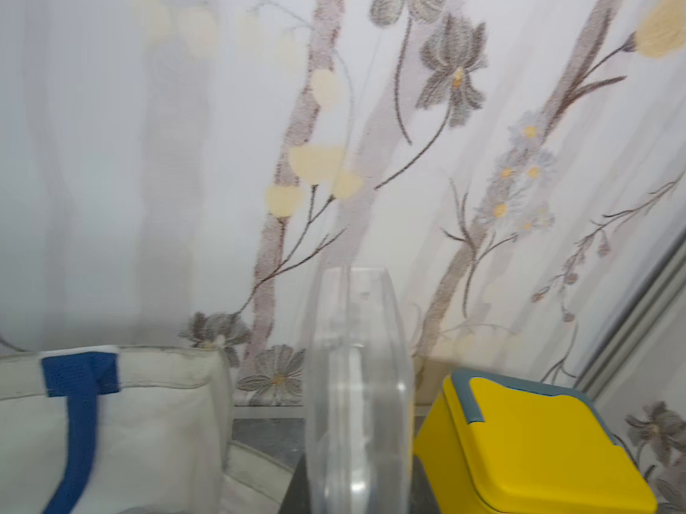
Prompt: When you look at this photo, can you tell me which of the two, the spot at pixel (58, 2) or the spot at pixel (400, 160), is positioned farther away from the camera that took it?
Response: spot at pixel (400, 160)

Prompt: When you look at this photo, can you tell me which of the two, the spot at pixel (618, 234) or the spot at pixel (375, 258), is positioned farther away from the camera that took it?
Response: spot at pixel (618, 234)

Prompt: When you look at this photo, can you tell me which of the two, the spot at pixel (493, 59) or the spot at pixel (549, 157), is positioned farther away from the camera that took it?
Response: spot at pixel (549, 157)

